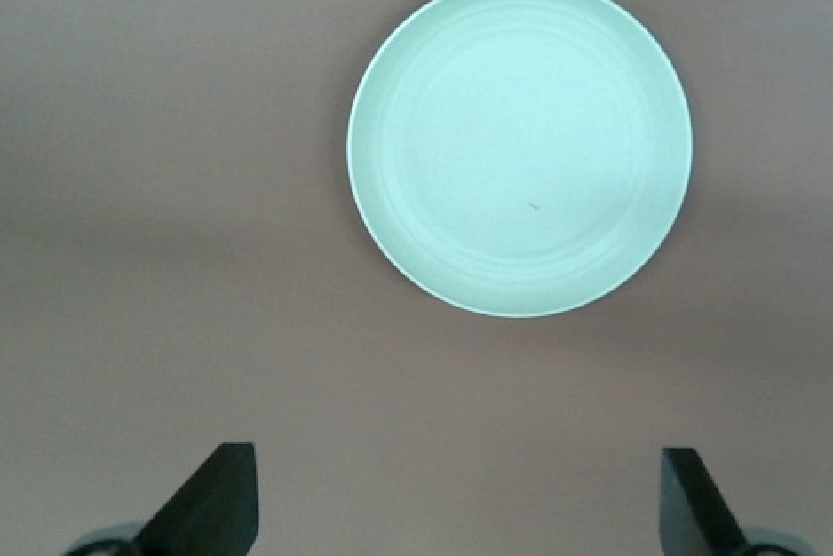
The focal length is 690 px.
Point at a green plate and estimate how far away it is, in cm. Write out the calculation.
Position in the image: (519, 125)
Opposite edges: (349, 147), (691, 147)
Size in pixels = 691 - 349 = 342 px
Actual size ≈ 22.3 cm
Distance from the camera = focal length * actual size / size in pixels = 690 * 22.3 / 342 = 45.0 cm
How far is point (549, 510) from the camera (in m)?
0.53
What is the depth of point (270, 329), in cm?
49.2
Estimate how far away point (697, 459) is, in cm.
13.9
